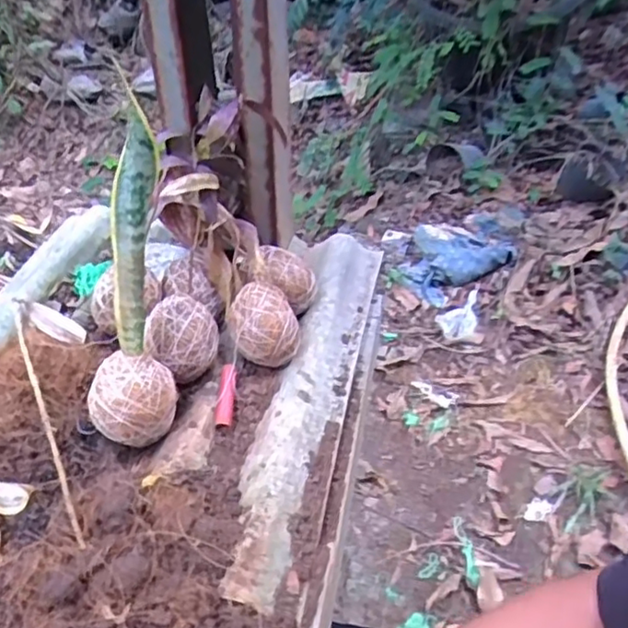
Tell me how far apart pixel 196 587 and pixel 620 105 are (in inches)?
92.28

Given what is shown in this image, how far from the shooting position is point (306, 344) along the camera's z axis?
575 mm

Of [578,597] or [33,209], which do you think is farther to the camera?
[33,209]

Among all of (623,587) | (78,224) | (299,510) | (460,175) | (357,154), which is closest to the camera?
(623,587)

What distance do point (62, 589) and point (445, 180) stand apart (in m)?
1.915

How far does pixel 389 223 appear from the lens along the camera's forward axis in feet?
6.648

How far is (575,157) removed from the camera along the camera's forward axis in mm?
2027

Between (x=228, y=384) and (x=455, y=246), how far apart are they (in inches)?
55.58

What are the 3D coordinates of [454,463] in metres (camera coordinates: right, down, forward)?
(0.294, 0.313, 1.333)

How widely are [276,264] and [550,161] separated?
5.769 feet

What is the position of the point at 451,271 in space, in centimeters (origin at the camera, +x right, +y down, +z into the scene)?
(37.9, -11.8, 175.0)

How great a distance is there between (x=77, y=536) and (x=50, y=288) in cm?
30.7

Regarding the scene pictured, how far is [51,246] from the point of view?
71.9 centimetres

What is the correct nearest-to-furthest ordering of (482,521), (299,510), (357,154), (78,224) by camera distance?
(299,510)
(78,224)
(482,521)
(357,154)

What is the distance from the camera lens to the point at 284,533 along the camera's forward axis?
44.5cm

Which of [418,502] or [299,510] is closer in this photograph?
[299,510]

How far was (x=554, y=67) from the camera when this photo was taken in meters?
2.296

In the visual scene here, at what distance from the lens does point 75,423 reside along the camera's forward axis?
19.61 inches

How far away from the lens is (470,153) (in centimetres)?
220.4

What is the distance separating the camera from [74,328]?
548 millimetres

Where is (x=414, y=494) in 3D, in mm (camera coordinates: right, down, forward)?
(202, 363, 1277)

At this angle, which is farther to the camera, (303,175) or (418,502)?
(303,175)

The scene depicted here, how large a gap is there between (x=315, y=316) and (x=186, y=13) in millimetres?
343
